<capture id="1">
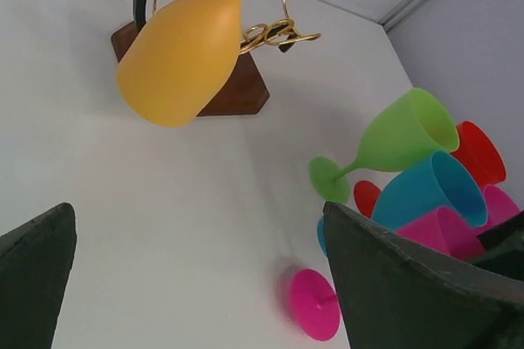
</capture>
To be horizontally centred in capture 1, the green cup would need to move left.
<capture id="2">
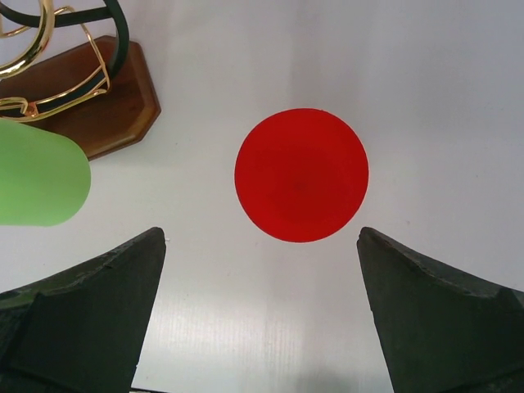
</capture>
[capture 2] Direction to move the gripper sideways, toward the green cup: left.
